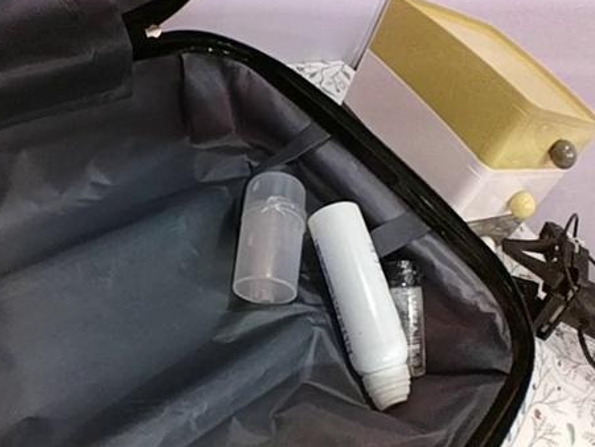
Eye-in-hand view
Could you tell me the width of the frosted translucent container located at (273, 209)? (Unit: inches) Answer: Roughly 1.9 in
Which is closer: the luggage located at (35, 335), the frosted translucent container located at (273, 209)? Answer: The luggage
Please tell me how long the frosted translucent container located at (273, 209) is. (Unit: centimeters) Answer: Roughly 10.5 cm
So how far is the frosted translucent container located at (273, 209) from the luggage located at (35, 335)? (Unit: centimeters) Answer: Roughly 19.7 cm
